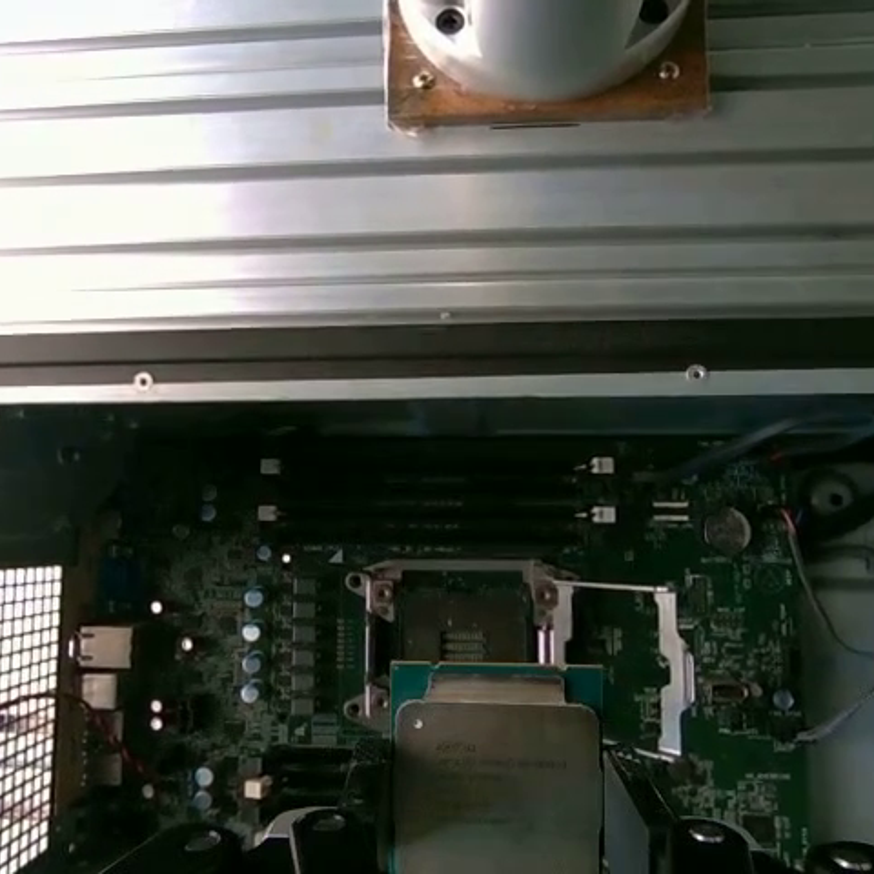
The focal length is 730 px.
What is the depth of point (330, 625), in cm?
32.0
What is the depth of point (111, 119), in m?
0.381
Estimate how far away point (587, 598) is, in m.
0.313
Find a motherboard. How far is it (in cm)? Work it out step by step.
Pixel: (283, 569)
Edge pixels: (91, 618), (795, 653)
Apparent size = sqrt((795 - 91)**2 + (653 - 618)**2) = 705 px
Actual size ~ 30.0 cm
Distance = focal length * actual size / apparent size = 730 * 30.0 / 705 = 31.1 cm
